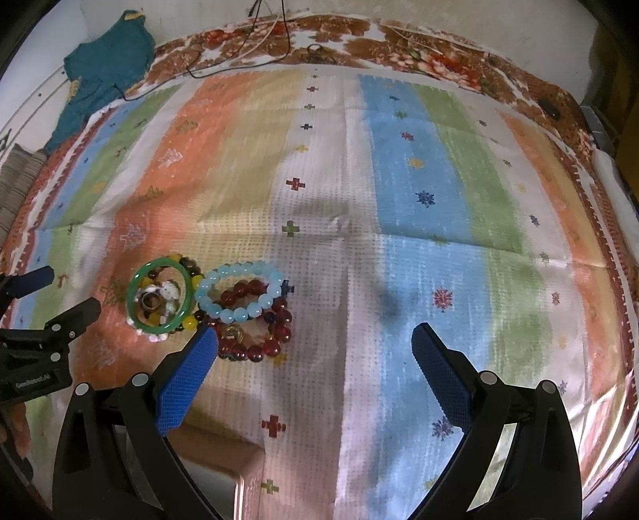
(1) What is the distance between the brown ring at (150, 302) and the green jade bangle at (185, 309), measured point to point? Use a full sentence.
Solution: The green jade bangle at (185, 309) lies at a distance from the brown ring at (150, 302) of about 0.044 metres.
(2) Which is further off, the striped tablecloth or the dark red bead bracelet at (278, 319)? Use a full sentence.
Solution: Looking at the striped tablecloth and the dark red bead bracelet at (278, 319), the one further back is the striped tablecloth.
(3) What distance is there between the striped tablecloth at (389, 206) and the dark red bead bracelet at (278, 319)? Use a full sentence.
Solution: The distance from the striped tablecloth at (389, 206) to the dark red bead bracelet at (278, 319) is 0.155 metres.
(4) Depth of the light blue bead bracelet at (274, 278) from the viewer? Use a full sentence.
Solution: The estimated depth of the light blue bead bracelet at (274, 278) from the camera is 0.198 metres.
